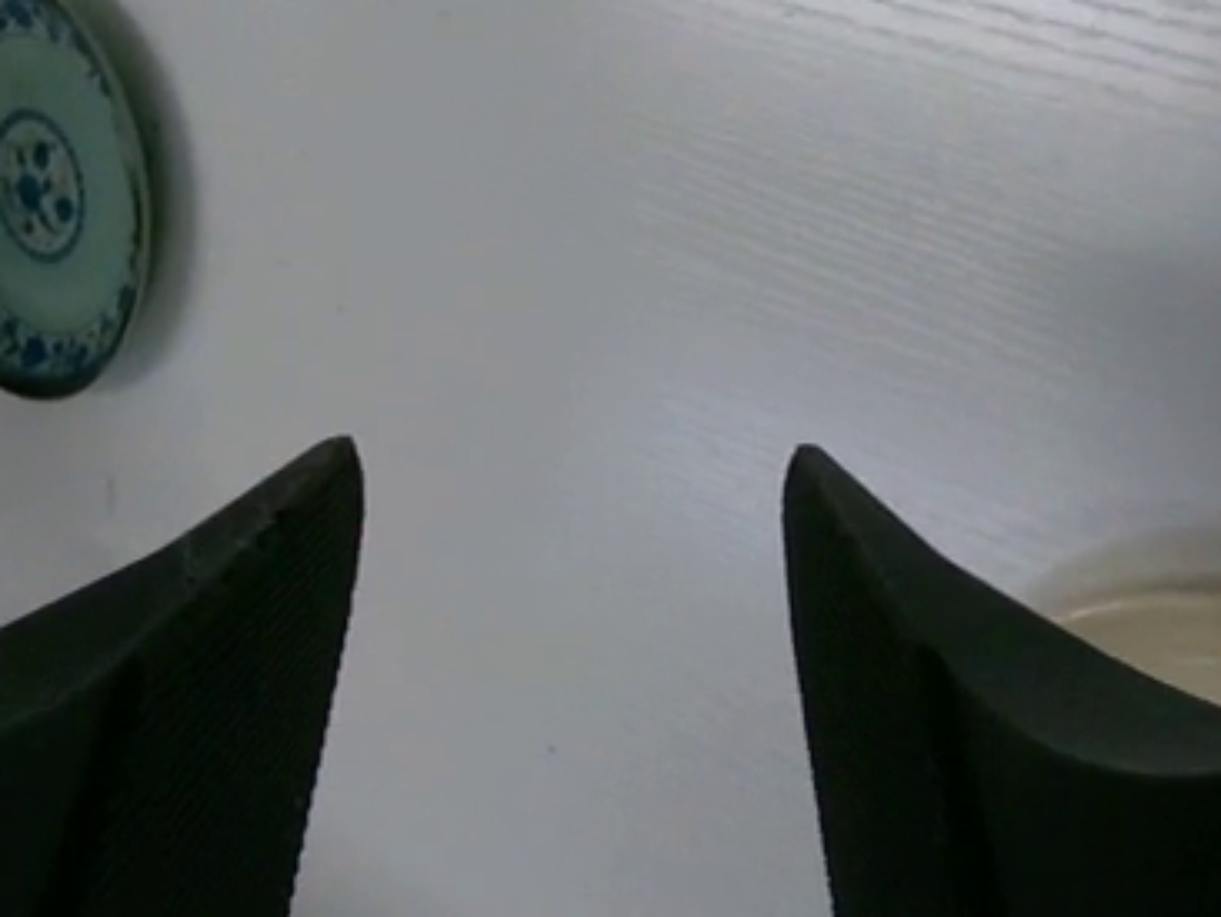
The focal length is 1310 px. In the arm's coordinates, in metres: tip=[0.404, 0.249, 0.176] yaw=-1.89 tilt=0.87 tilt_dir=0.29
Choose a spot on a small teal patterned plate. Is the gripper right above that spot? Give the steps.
Small teal patterned plate: pixel (8, 128)
Where the gripper would land: (1012, 276)
Offset right in the picture ≈ -0.352 m
Offset up in the picture ≈ 0.019 m
Picture right, in the arm's axes = (cos(yaw), sin(yaw)) = (cos(-1.89), sin(-1.89)) = (-0.314, -0.949)
Picture up, in the arm's axes = (-sin(yaw), cos(yaw)) = (0.949, -0.314)
Move = offset right × picture right + offset up × picture up = -0.352 × (-0.314, -0.949) + 0.019 × (0.949, -0.314) = (0.129, 0.328) m
Goal = tip + move = (0.404, 0.249) + (0.129, 0.328) = (0.533, 0.577) m
Length of the move = √(0.129² + 0.328²) = 0.352 m
Lined up (within 0.02 m)? 0.352 ≥ 0.02, so no
